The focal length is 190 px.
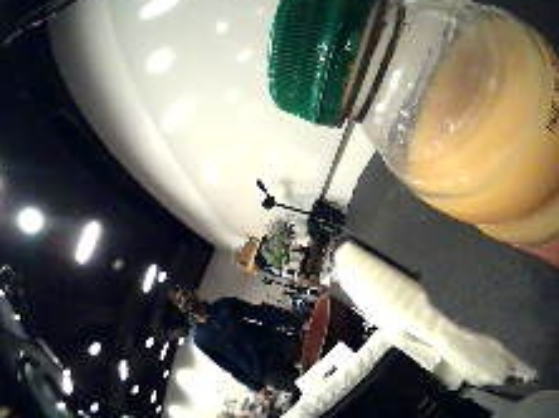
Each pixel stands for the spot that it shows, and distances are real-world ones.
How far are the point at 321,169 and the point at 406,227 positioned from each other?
0.772 m

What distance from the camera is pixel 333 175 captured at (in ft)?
3.381

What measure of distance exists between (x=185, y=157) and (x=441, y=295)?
72.21 inches

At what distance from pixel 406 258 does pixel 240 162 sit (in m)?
1.214

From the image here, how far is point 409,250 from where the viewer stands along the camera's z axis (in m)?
0.279

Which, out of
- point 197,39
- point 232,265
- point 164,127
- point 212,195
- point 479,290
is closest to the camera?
point 479,290

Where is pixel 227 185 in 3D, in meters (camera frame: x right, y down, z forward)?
(-0.466, -0.209, 1.743)

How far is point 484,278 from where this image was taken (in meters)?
0.115

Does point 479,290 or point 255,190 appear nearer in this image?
point 479,290

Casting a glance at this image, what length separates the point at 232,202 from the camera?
208.0 centimetres

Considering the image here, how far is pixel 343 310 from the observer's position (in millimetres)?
326

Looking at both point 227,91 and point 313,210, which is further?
point 313,210

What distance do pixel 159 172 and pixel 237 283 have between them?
481.8 cm

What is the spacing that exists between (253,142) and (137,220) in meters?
4.047

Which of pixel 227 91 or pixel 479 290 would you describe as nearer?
pixel 479 290

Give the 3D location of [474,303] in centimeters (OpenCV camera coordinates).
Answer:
(18.1, 9.6, 11.6)

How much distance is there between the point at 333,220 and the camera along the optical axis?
50.46 inches

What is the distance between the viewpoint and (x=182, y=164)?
175.7cm

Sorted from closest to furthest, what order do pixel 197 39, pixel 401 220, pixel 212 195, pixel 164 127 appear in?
pixel 401 220 < pixel 197 39 < pixel 164 127 < pixel 212 195

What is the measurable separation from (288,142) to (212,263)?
6.439 meters

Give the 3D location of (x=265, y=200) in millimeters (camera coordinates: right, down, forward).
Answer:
(-99, -61, 1383)

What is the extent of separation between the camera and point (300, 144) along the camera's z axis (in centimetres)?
93.6

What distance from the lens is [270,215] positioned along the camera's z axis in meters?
1.941
